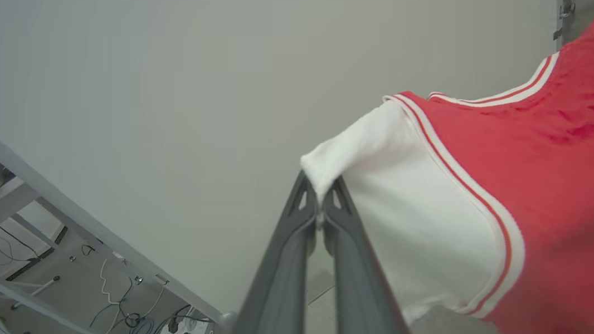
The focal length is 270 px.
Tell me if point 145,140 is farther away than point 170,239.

No

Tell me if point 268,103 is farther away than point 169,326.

No

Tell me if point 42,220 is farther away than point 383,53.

Yes

